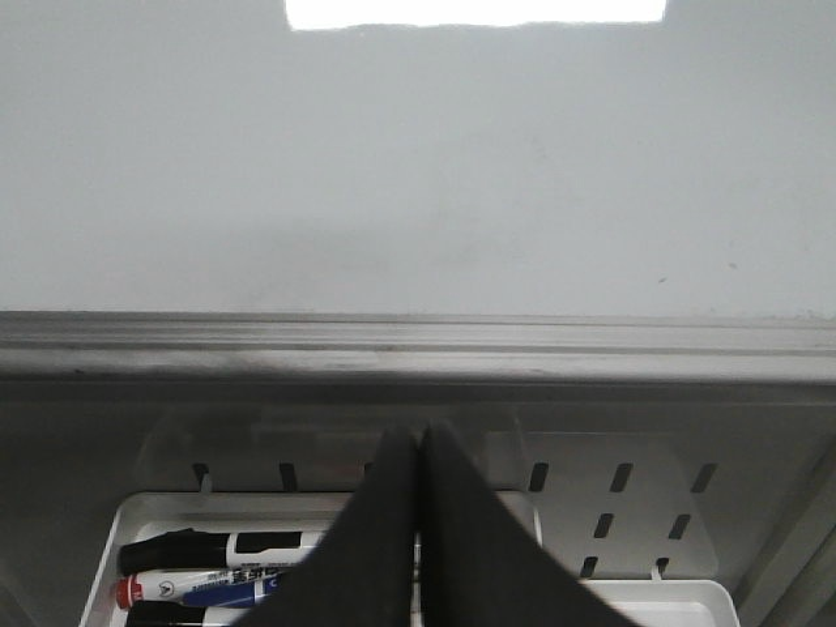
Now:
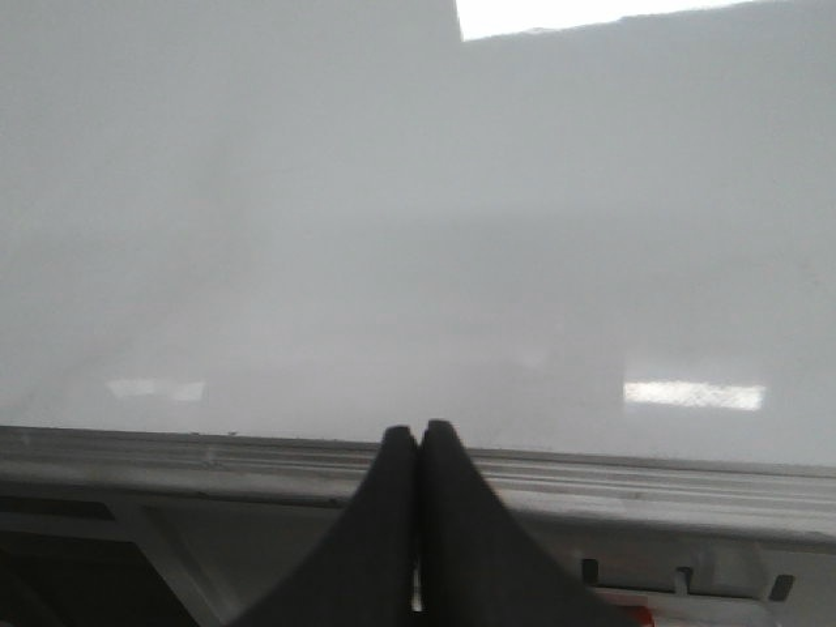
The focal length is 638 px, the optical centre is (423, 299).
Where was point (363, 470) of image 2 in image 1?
[114, 340]
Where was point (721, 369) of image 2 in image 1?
[465, 231]
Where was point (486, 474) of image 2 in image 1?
[248, 337]
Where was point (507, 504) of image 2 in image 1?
[268, 364]
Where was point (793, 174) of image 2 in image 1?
[526, 56]
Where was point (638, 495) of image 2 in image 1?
[390, 348]
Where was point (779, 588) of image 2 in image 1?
[537, 477]
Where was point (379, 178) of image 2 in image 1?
[138, 34]
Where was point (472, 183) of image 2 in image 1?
[237, 46]
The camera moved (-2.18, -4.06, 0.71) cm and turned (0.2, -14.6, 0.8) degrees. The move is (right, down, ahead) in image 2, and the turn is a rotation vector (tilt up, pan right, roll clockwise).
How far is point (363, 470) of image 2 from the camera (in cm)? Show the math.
Match in image 1: (114, 340)
Lens distortion: small
With the camera's turn undone = (114, 340) rotated by (-0.2, 14.6, -0.8) degrees = (297, 342)
Shift in y = 342 - 470 = -128 px
Pixels from centre = 342 - 299 = 43 px
Depth = (focal length · move down - pixels from centre · move ahead) / shift = (638 · (-4.06) - 43 · 0.71) / (-128) = (-2590.28 - 30.53) / (-128) = -2620.81 / (-128) = 20.5 cm
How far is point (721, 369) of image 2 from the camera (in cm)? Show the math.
Match in image 1: (465, 231)
Lens distortion: small
With the camera's turn undone = (465, 231) rotated by (-0.2, 14.6, -0.8) degrees = (634, 228)
Shift in y = 228 - 369 = -141 px
Pixels from centre = 228 - 299 = -71 px
Depth = (focal length · move down - pixels from centre · move ahead) / shift = (638 · (-4.06) - (-71) · 0.71) / (-141) = (-2590.28 - (-50.41)) / (-141) = -2539.87 / (-141) = 18.0 cm
